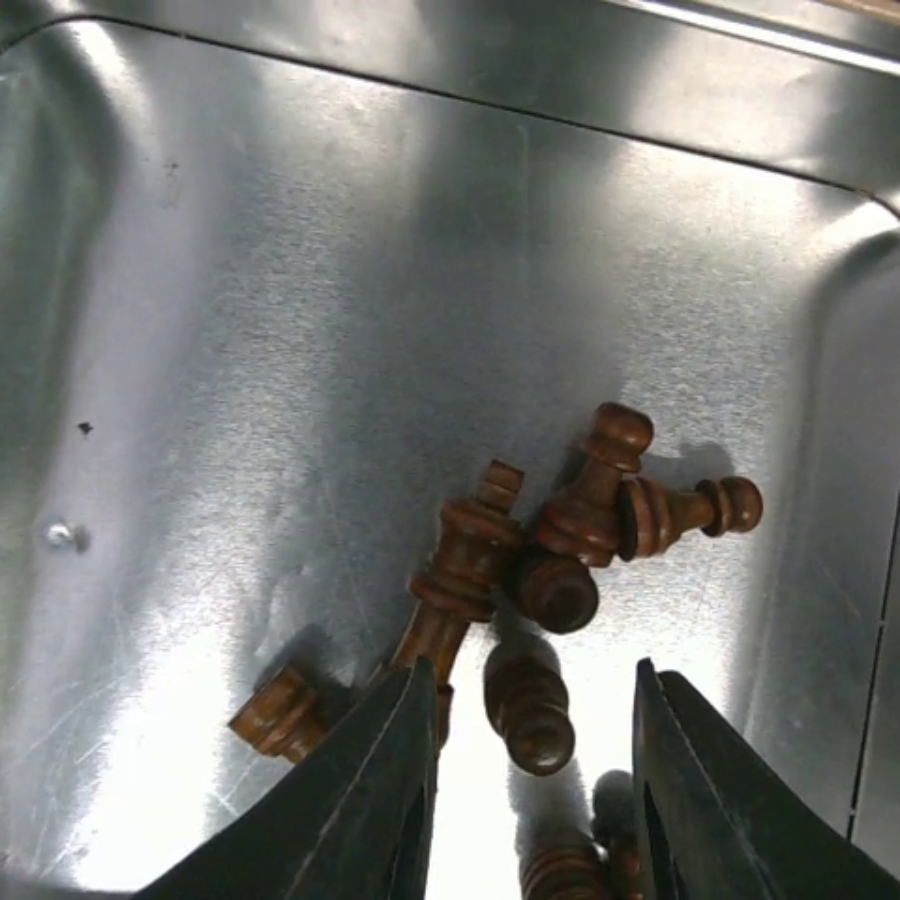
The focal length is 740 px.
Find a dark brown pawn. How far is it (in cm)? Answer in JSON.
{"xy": [524, 692], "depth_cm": 12.8}
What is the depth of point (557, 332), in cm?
14.1
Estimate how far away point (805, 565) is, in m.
0.15
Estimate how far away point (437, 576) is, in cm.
12.6
